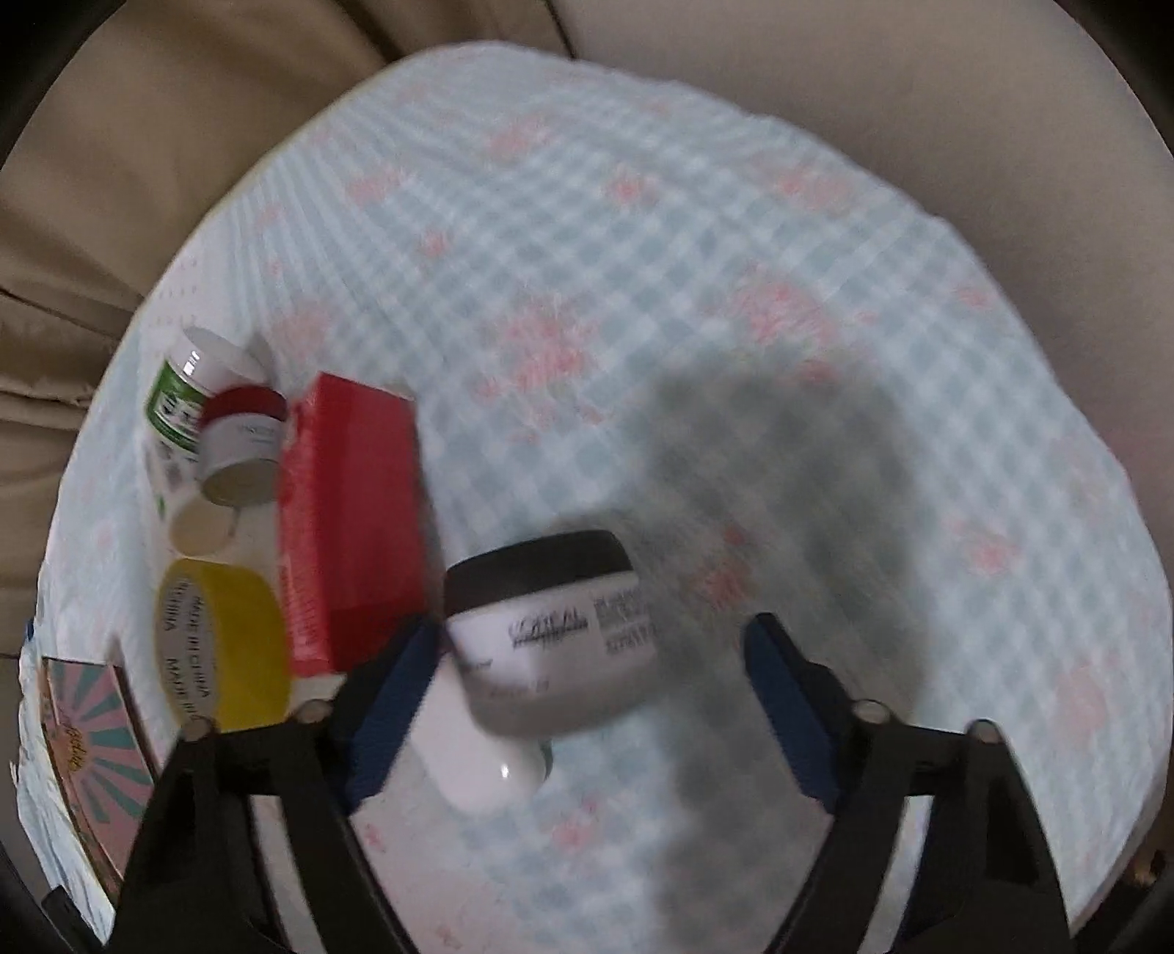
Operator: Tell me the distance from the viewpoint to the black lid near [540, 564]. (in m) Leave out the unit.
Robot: 0.109
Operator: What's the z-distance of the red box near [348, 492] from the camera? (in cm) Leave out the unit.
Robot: 13.6
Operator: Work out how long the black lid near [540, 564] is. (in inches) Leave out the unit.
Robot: 2.0
